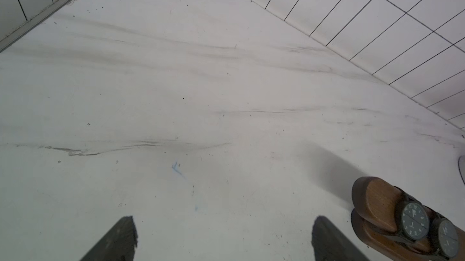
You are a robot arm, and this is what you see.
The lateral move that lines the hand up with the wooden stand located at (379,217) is 18.4 cm to the right.
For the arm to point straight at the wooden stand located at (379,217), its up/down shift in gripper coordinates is 13.4 cm down.
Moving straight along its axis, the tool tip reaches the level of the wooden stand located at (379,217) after 10.5 cm.
